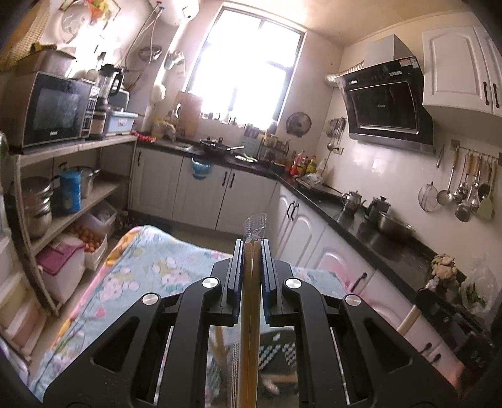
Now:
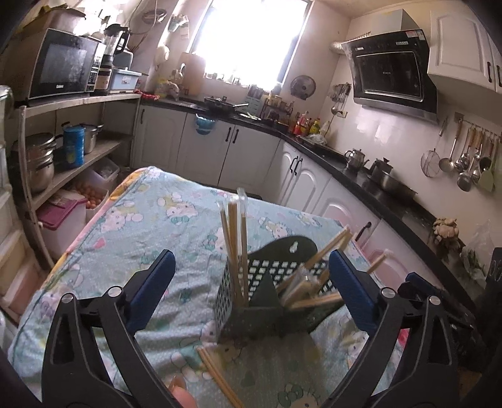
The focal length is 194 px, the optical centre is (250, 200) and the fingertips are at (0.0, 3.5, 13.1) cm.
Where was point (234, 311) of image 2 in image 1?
[221, 392]
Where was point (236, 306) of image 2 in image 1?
[223, 389]
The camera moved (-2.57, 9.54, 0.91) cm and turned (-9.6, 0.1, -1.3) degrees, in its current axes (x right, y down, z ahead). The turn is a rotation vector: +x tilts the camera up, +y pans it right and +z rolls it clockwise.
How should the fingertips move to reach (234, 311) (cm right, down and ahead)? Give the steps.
Same point in image 1: (221, 392)
Lens distortion: too large to triangulate
Depth by eye ≈ 18.3 cm
Right of the camera ≈ -1.7 cm
Down from the camera ≈ 11.9 cm
Offset = (right, down, depth) − fingertips = (-1.7, 11.9, 18.3) − (0.0, 3.5, 13.1) = (-1.7, 8.4, 5.2) cm
Between the fingers? no
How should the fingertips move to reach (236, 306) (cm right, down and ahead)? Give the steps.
Same point in image 1: (223, 389)
Lens distortion: too large to triangulate
Depth by eye ≈ 18.6 cm
Right of the camera ≈ -1.5 cm
Down from the camera ≈ 11.5 cm
Offset = (right, down, depth) − fingertips = (-1.5, 11.5, 18.6) − (0.0, 3.5, 13.1) = (-1.5, 8.0, 5.5) cm
Between the fingers? no
